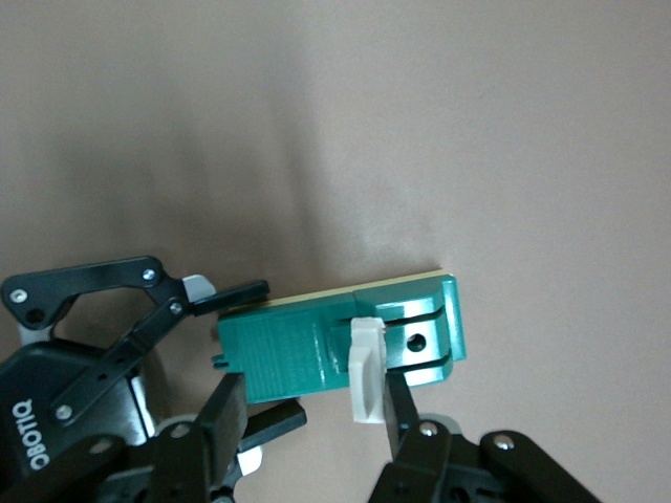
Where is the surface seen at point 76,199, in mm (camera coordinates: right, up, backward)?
(-140, 28, -214)

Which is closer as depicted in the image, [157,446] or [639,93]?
[157,446]

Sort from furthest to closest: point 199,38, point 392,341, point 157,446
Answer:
point 199,38 > point 392,341 > point 157,446

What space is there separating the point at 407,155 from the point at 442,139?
22mm

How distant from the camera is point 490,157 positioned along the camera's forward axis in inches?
8.83

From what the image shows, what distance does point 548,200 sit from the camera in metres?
0.228

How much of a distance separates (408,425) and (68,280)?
0.497 feet

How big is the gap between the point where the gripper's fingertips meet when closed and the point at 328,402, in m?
0.075

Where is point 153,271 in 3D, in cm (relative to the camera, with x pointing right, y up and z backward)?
(-8.4, -0.9, -18.4)

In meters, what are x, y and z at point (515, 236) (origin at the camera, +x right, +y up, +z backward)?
(0.101, 0.009, -0.230)

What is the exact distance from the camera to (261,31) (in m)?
0.211

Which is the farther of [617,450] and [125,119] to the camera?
[617,450]

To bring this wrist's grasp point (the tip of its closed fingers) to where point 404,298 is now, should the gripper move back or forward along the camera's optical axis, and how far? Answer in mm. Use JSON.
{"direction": "forward", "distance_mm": 21}

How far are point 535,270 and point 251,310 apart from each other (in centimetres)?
16.1

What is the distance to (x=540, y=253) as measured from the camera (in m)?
0.231

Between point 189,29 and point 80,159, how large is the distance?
89 millimetres

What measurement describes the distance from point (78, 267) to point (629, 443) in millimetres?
319

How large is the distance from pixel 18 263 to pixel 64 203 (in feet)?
0.135

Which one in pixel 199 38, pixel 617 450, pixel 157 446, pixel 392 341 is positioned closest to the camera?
pixel 157 446

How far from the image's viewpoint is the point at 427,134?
221mm

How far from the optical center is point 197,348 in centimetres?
22.6

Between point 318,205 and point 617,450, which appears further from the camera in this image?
point 617,450

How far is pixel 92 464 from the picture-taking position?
0.098m

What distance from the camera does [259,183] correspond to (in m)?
0.219

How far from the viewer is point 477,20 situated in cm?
21.7

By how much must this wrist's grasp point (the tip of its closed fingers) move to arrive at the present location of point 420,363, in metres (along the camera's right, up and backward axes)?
(0.049, 0.008, -0.025)

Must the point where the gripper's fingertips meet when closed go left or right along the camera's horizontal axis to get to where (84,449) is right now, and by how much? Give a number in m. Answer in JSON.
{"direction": "left", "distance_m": 0.054}
